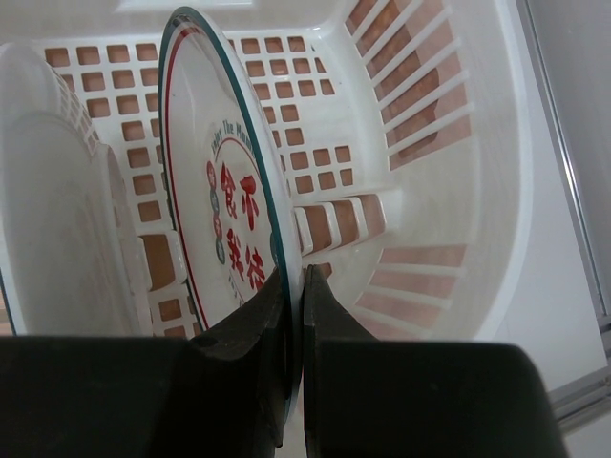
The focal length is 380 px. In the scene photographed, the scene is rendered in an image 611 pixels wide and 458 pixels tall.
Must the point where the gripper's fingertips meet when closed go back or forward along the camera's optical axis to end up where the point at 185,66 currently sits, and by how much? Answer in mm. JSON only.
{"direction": "forward", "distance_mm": 41}

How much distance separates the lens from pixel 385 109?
33.2 cm

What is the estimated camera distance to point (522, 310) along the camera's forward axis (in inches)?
15.90

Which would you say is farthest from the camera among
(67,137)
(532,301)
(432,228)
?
(532,301)

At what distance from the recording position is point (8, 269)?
98 mm

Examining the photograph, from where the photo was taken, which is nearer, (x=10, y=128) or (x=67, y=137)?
(x=10, y=128)

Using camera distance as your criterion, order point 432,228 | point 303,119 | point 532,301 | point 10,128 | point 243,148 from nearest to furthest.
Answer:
point 10,128 → point 243,148 → point 432,228 → point 303,119 → point 532,301

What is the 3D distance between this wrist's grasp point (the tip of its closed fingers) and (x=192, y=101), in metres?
0.118

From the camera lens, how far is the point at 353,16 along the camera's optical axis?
0.323 metres

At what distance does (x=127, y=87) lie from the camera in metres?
0.300

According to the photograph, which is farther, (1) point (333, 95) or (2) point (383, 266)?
(1) point (333, 95)

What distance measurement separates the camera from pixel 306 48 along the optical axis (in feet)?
1.151

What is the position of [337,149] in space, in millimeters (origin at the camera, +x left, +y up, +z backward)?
(-22, 72, -349)

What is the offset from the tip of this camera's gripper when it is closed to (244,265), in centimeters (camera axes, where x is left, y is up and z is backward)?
(3.1, -0.2, -5.2)

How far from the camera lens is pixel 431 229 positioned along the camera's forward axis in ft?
0.901

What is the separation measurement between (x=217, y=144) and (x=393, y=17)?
18.9cm

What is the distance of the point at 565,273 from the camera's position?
1.399 feet

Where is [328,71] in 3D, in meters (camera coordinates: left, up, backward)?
(-0.014, 0.147, -0.354)

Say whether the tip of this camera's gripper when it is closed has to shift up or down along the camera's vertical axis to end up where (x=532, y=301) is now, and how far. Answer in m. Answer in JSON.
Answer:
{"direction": "down", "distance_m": 0.064}

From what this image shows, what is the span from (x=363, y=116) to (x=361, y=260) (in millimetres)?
134

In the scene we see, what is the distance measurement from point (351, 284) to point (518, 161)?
0.553 feet

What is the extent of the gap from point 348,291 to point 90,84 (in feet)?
0.884

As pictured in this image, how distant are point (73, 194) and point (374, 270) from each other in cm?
24.2

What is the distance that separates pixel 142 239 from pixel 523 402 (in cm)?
29.3

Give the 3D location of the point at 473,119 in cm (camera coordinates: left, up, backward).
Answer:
(-10.4, 7.0, -24.3)

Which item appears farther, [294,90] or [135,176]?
[294,90]

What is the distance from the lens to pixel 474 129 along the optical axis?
242 millimetres
